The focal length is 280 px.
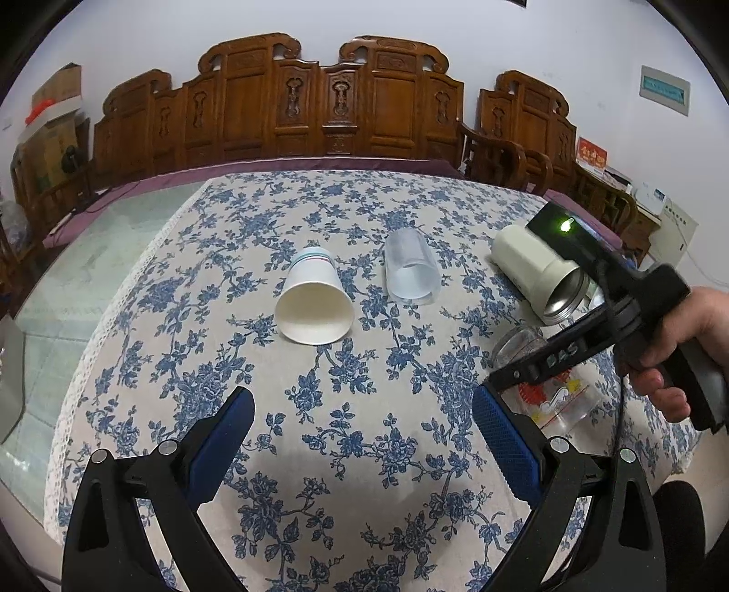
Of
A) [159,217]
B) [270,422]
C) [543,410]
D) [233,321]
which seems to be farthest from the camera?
[159,217]

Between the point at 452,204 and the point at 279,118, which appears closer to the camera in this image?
the point at 452,204

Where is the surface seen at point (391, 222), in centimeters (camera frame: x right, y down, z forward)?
(4.6, -14.5, 45.0)

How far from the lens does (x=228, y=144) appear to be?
3.473 feet

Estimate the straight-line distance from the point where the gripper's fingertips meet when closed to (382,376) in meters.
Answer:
0.12

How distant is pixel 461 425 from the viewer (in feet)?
0.69

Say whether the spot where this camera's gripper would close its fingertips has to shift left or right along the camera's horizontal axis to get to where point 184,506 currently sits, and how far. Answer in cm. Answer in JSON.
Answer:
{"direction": "left", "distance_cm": 4.3}

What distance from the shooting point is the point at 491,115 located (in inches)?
42.64

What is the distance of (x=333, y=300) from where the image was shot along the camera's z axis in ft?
0.78

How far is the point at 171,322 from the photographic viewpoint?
261mm

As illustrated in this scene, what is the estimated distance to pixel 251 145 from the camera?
108.3 cm

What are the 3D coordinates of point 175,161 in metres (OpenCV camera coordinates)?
(-0.965, -0.758, 1.044)

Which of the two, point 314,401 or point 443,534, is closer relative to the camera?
point 443,534

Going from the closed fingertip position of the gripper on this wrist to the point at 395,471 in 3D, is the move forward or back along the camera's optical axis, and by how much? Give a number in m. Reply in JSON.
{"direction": "forward", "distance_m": 0.052}

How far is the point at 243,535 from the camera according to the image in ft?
0.44

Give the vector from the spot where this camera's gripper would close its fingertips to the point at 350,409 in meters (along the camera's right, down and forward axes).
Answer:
(-0.011, 0.047, 0.088)

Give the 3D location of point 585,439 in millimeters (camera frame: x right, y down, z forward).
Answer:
(223, 131, 193)

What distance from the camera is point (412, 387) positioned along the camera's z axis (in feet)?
0.77

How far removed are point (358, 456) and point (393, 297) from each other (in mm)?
181

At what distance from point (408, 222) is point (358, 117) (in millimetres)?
970

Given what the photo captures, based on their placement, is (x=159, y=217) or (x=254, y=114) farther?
(x=254, y=114)

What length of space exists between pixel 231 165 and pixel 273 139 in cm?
23.1

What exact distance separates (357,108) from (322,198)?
2.967 ft

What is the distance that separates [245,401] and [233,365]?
14.8cm

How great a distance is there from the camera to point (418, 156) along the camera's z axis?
118.9cm

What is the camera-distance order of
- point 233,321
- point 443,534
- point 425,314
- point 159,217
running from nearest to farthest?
1. point 443,534
2. point 233,321
3. point 425,314
4. point 159,217

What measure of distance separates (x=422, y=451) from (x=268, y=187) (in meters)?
0.56
